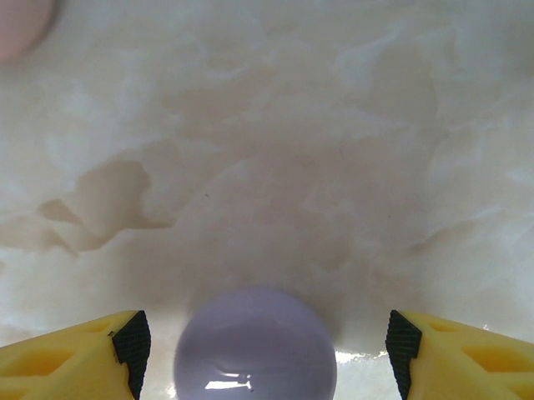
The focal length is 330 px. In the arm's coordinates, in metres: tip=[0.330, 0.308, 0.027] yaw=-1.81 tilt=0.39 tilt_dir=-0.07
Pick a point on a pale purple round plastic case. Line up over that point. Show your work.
Pale purple round plastic case: pixel (254, 345)
Where the gripper would land: (270, 316)
Gap right in the picture ≈ -0.005 m
Gap up in the picture ≈ -0.006 m
Picture right, in the arm's axes = (cos(yaw), sin(yaw)) = (cos(-1.81), sin(-1.81)) = (-0.237, -0.972)
Picture up, in the arm's axes = (-sin(yaw), cos(yaw)) = (0.972, -0.237)
Move = gap right * picture right + gap up * picture up = -0.005 * (-0.237, -0.972) + (-0.006) * (0.972, -0.237) = (-0.005, 0.006) m
New position = tip + move = (0.330, 0.308) + (-0.005, 0.006) = (0.325, 0.314) m
Length of the move = sqrt((-0.005)^2 + 0.006^2) = 0.008 m
Lined up before moving (within 0.02 m)? 0.008 < 0.02, so yes
